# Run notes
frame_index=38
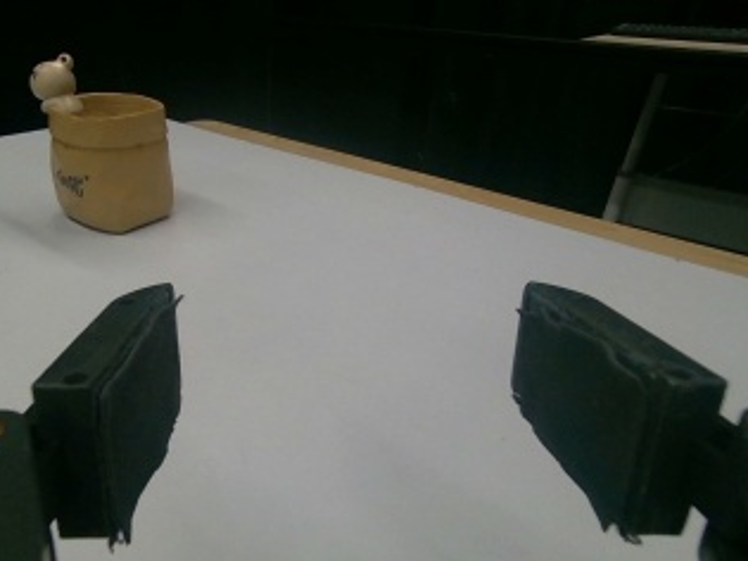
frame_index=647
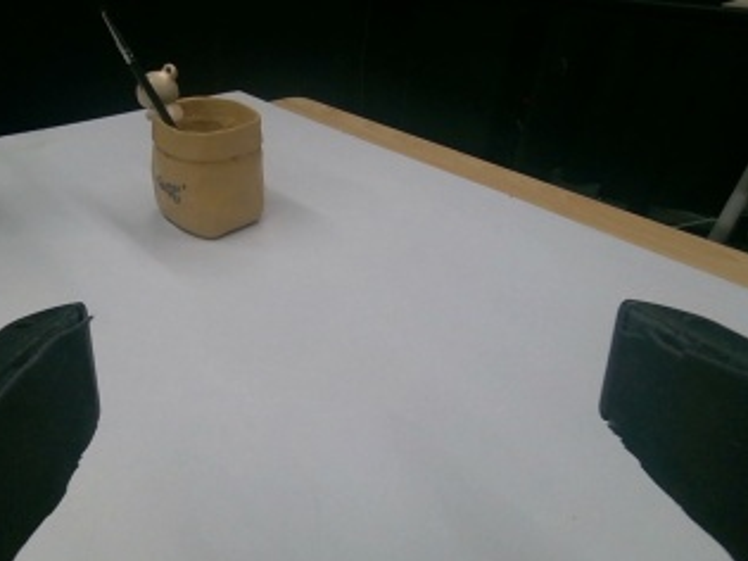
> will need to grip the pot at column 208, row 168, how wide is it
76 mm
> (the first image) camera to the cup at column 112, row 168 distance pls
325 mm
